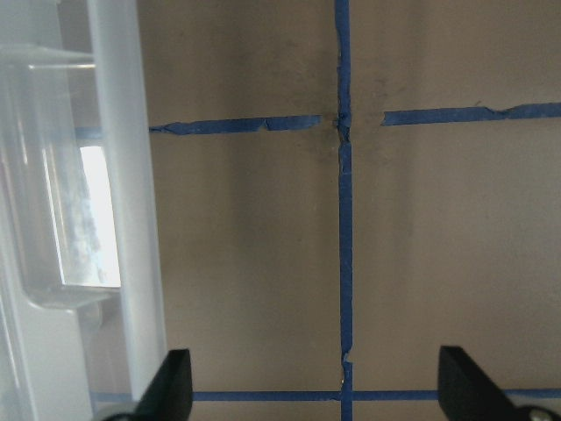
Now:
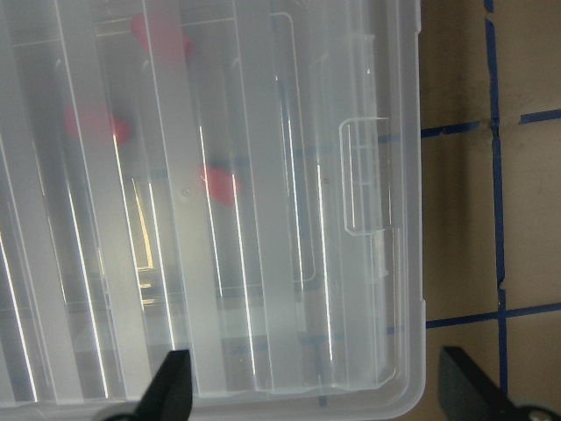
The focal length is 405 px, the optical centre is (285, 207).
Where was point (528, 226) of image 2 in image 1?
[389, 280]
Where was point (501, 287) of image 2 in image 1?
[347, 359]
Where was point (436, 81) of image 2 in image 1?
[254, 45]
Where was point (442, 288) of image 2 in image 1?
[261, 352]
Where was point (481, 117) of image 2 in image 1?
[323, 110]
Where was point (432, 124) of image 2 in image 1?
[246, 113]
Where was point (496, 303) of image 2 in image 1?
[338, 380]
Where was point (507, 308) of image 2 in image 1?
[355, 388]
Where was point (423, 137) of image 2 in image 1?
[235, 131]
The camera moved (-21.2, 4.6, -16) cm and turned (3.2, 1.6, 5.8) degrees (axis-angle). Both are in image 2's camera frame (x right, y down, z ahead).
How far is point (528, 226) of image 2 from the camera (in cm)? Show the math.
Same point in image 1: (389, 280)
Lens distortion: small
With the camera's turn undone = (389, 280) rotated by (-3.2, -1.6, -5.8) degrees = (386, 293)
Disparity in x = 386 - 528 = -142 px
Pixels from centre = 386 - 285 = 101 px
Depth = (focal length · move right - pixels from centre · move ahead) / disparity = (405 · (-21.2) - 101 · (-16)) / (-142) = (-8586 - (-1616)) / (-142) = -6970 / (-142) = 49.1 cm
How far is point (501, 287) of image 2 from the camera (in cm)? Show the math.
Same point in image 1: (347, 359)
Lens distortion: small
With the camera's turn undone = (347, 359) rotated by (-3.2, -1.6, -5.8) degrees = (353, 378)
Disparity in x = 353 - 501 = -148 px
Pixels from centre = 353 - 285 = 68 px
Depth = (focal length · move right - pixels from centre · move ahead) / disparity = (405 · (-21.2) - 68 · (-16)) / (-148) = (-8586 - (-1088)) / (-148) = -7498 / (-148) = 50.7 cm
